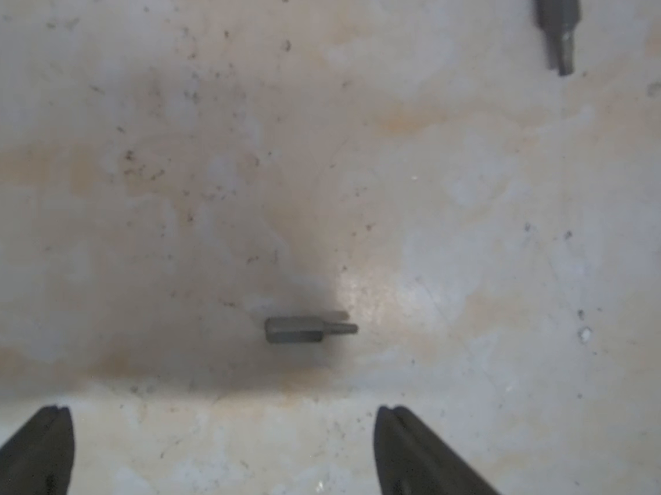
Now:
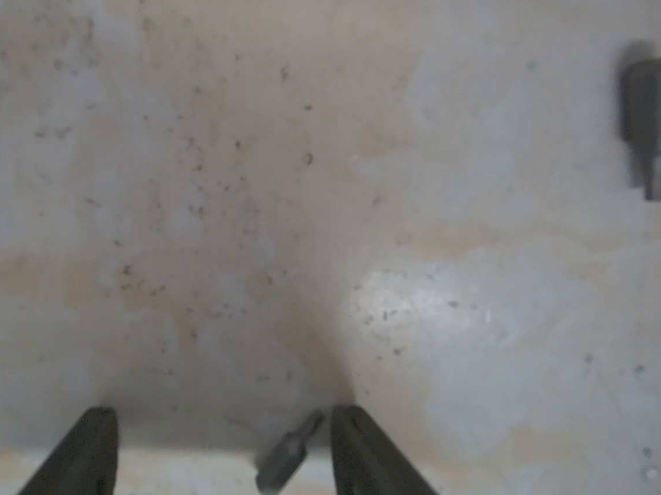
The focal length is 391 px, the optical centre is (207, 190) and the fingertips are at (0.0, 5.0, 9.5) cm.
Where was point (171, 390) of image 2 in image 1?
[170, 274]
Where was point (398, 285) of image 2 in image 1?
[367, 162]
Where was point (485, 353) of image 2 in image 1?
[442, 225]
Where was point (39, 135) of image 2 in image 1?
[50, 26]
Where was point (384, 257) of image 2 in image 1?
[354, 137]
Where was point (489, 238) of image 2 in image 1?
[439, 117]
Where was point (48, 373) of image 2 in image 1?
[54, 263]
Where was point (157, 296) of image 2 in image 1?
[156, 180]
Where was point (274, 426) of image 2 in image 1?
[264, 306]
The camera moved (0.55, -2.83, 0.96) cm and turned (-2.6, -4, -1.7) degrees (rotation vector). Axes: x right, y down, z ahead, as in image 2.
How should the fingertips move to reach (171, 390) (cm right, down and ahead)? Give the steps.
Same point in image 1: (170, 274)
Lens distortion: small
Corrected for the turn = (170, 274) rotated by (2.6, 4, 1.7) degrees = (195, 255)
Disparity in y = 255 - 390 = -135 px
Pixels from centre = 255 - 190 = 65 px
Depth = (focal length · move down - pixels from centre · move ahead) / disparity = (391 · (-2.83) - 65 · 0.96) / (-135) = (-1106.53 - 62.4) / (-135) = -1168.93 / (-135) = 8.7 cm
Right of the camera ≈ -0.8 cm
Down from the camera ≈ 4.1 cm
From the fingertips = (right, down, depth) - fingertips = (-0.8, 4.1, 8.7) - (0.0, 5.0, 9.5) = (-0.8, -0.9, -0.8) cm
Would closing now pinch that exact spot? maybe
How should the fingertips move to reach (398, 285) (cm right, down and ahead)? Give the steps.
Same point in image 1: (367, 162)
Lens distortion: small
Corrected for the turn = (367, 162) rotated by (2.6, 4, 1.7) degrees = (402, 148)
Disparity in y = 148 - 285 = -137 px
Pixels from centre = 148 - 190 = -42 px
Depth = (focal length · move down - pixels from centre · move ahead) / disparity = (391 · (-2.83) - (-42) · 0.96) / (-137) = (-1106.53 - (-40.32)) / (-137) = -1066.21 / (-137) = 7.8 cm
Right of the camera = (x - centre x) · depth / focal length = (398 - 207) · 7.8 / 391 = 3.8 cm
Down from the camera = (y - centre y) · depth / focal length = (285 - 190) · 7.8 / 391 = 1.9 cm
From the fingertips = (right, down, depth) - fingertips = (3.8, 1.9, 7.8) - (0.0, 5.0, 9.5) = (3.8, -3.1, -1.7) cm
Would closing now pinch that exact spot? no
